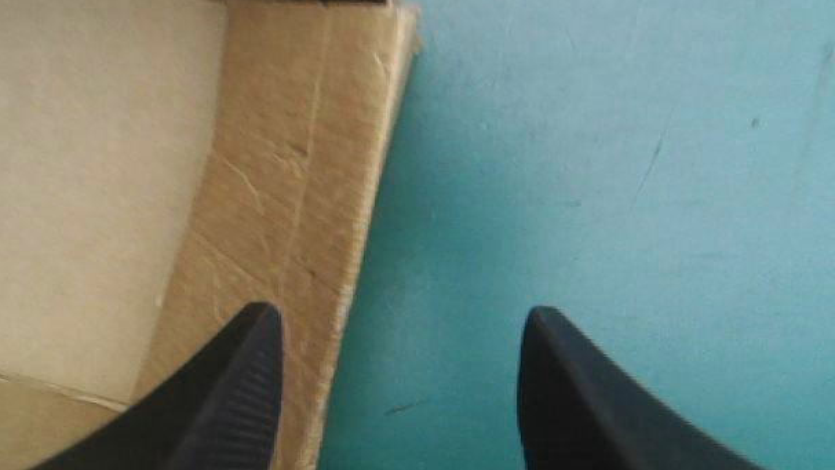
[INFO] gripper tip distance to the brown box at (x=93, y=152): 7.8 in
